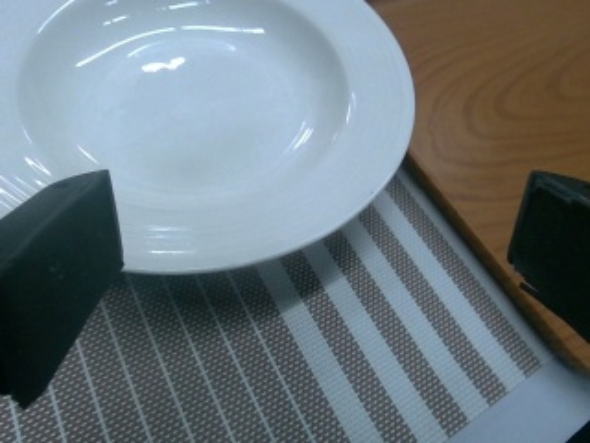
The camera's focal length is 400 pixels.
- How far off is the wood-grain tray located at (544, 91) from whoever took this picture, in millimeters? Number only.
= 253
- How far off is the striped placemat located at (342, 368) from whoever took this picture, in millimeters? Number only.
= 160
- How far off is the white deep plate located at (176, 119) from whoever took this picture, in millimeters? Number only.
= 202
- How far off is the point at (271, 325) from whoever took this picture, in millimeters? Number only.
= 165
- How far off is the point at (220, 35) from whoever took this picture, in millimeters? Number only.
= 233
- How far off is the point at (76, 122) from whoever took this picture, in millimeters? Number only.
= 191
